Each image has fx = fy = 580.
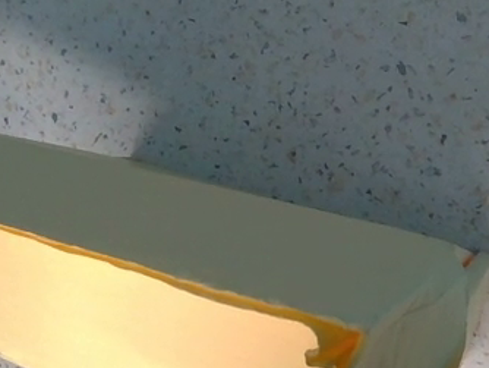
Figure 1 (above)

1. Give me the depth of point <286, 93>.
22.1 cm.
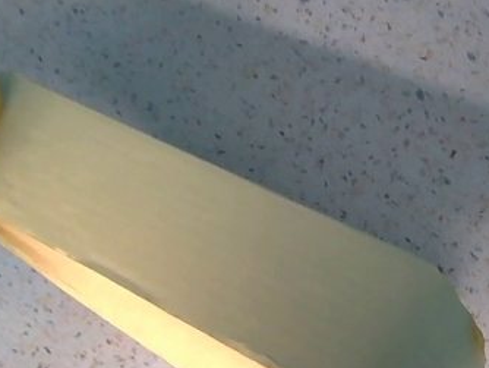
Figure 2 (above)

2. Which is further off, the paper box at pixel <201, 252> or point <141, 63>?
Point <141, 63>.
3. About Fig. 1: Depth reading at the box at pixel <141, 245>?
11.5 cm.
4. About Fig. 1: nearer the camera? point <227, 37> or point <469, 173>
Point <469, 173>.
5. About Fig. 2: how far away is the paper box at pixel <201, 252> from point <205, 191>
1.7 cm.
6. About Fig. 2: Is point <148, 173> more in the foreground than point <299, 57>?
Yes.
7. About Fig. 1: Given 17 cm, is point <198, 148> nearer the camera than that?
No.
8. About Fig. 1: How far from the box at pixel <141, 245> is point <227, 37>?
13.7 cm.
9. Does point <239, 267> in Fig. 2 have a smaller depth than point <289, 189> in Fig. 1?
Yes.
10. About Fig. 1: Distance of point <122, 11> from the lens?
25.4 cm.
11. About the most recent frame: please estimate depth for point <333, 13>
26.0 cm.
